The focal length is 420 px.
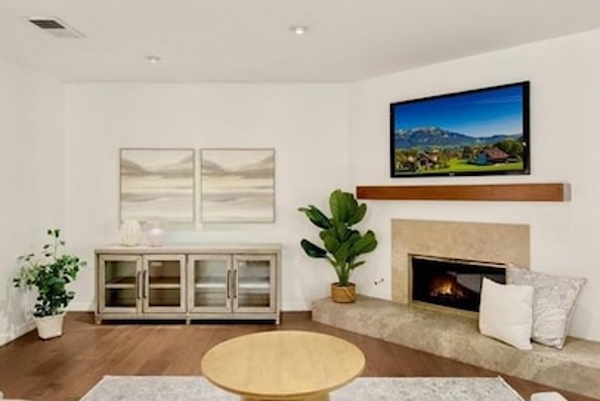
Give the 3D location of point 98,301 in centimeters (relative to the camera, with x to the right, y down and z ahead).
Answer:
(-195, 98, 422)

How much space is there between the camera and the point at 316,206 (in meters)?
4.52

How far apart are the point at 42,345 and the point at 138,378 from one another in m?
1.27

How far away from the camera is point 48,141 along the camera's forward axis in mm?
4411

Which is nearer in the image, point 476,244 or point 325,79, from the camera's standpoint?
point 476,244

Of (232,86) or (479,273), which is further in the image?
(232,86)

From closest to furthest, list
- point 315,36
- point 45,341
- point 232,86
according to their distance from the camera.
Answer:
point 315,36
point 45,341
point 232,86

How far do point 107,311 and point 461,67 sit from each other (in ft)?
13.3

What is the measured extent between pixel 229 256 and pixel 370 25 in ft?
8.17

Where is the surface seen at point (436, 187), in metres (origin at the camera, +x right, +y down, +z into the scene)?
(1.23, -0.12, 3.63)

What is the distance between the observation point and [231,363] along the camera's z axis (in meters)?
2.01

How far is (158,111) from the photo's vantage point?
4.62m

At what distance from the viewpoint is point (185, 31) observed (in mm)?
3124

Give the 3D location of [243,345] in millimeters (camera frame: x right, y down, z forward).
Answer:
(-293, 767, 2232)

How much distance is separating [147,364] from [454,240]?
271cm

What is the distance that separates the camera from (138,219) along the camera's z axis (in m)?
4.60

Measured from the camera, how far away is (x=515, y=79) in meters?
3.25

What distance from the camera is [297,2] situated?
8.50ft

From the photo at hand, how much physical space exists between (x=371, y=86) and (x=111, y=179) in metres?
2.95

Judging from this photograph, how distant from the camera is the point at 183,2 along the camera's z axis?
2.65 metres

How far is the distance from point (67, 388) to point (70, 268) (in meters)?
1.53

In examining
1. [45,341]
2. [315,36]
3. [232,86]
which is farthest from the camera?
[232,86]
